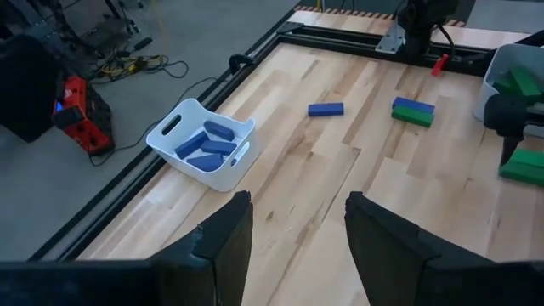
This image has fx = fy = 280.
Between the spot at pixel (274, 243) and the spot at pixel (155, 102), the nearer to the camera turns out to be the spot at pixel (274, 243).
Along the camera's viewing axis, the spot at pixel (316, 64) is 28.0 inches out.
Measured point to point, the spot at pixel (308, 231) and the spot at pixel (155, 102) are 83.4 inches apart.
